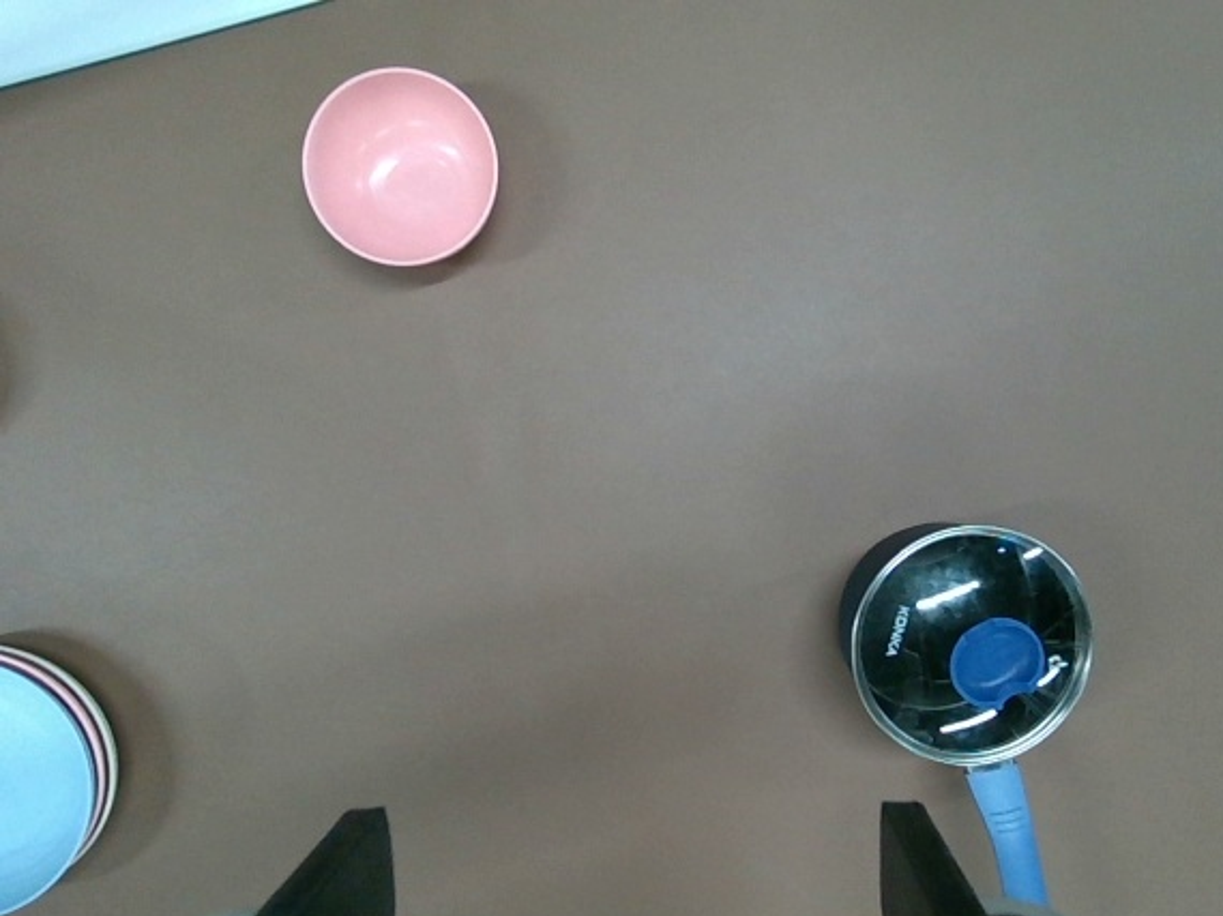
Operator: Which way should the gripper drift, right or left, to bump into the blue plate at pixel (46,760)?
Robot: left
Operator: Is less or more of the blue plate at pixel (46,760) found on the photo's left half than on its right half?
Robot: more
